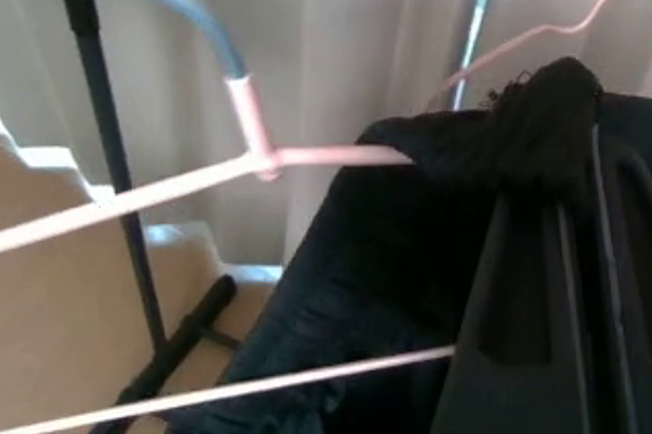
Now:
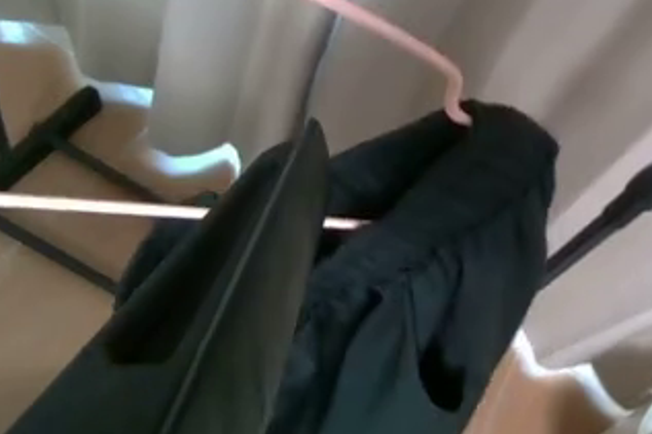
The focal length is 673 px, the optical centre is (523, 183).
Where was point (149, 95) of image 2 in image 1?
[276, 272]
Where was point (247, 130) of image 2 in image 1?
hidden
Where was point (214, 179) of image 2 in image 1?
hidden
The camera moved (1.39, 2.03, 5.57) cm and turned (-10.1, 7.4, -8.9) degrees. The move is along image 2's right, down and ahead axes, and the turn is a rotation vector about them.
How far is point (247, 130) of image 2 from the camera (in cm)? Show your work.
Match in image 1: hidden, so can't triangulate
Depth by eye ≈ 112.6 cm
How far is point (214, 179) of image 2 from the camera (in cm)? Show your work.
Match in image 1: hidden, so can't triangulate
Depth by eye ≈ 118.5 cm
